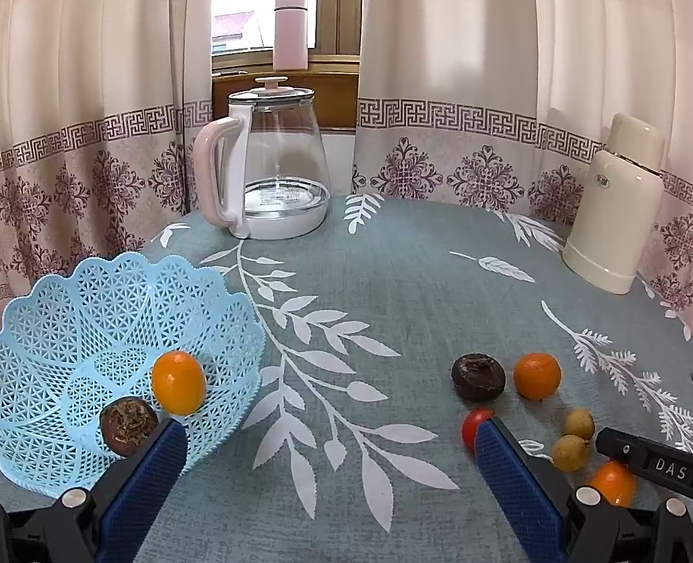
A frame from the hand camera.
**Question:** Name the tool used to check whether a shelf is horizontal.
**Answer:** A spirit level

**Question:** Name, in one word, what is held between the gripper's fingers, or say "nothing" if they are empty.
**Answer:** Nothing

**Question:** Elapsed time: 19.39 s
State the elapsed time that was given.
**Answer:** 19.39 seconds

**Question:** What depth does the camera see the orange fruit seen at (178, 382) at (m)?
**Answer:** 0.201 m

**Question:** For this image, determine the depth of the cream flask seen at (614, 207). Report lengths in m.
**Answer:** 0.376 m

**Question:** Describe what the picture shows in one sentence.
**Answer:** Two gripper fingers reach over a table with a grey-green leaf-print cloth, where fruits lie in a light blue basket and on the cloth, with a glass kettle and a cream flask in front of patterned curtains.

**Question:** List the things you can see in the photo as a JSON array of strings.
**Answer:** ["light blue lattice basket", "dark brown round fruits", "orange fruits", "small red fruit", "small tan round fruits", "glass kettle", "cream flask", "pink bottle", "leaf-print tablecloth", "patterned curtains", "window", "gripper fingers"]

